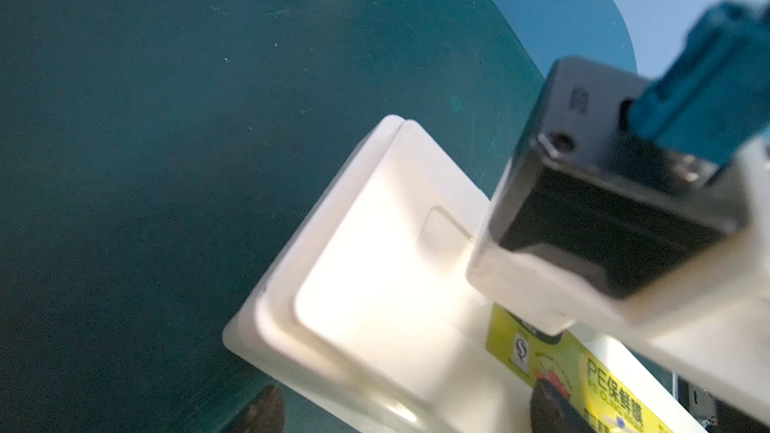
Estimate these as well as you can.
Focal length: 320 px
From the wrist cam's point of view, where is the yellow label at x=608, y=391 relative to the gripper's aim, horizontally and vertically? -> 7.6 centimeters right / 2.5 centimeters down
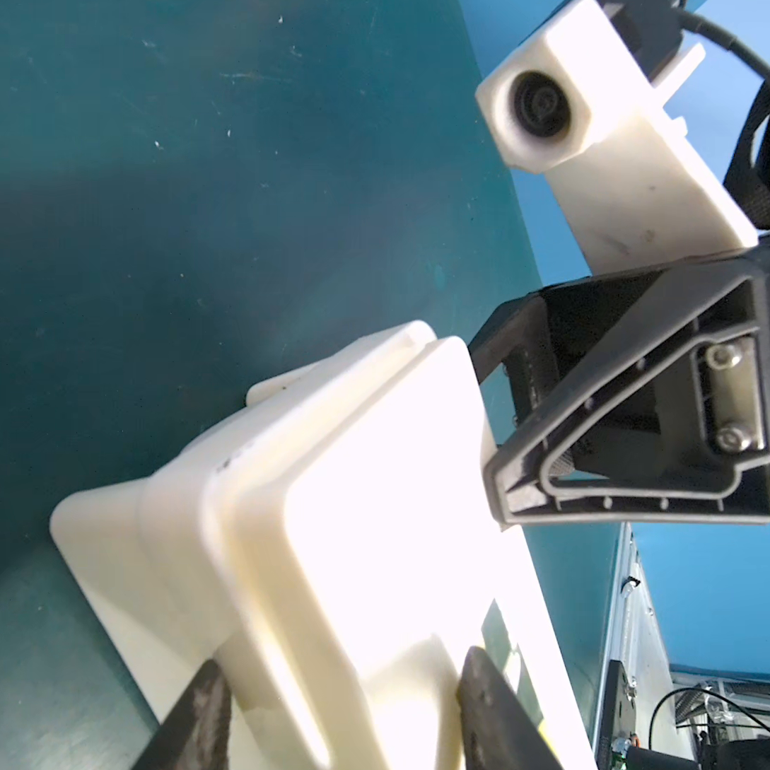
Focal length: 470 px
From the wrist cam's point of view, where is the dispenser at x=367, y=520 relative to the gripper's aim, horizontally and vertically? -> 0.5 centimeters right / 2.9 centimeters up
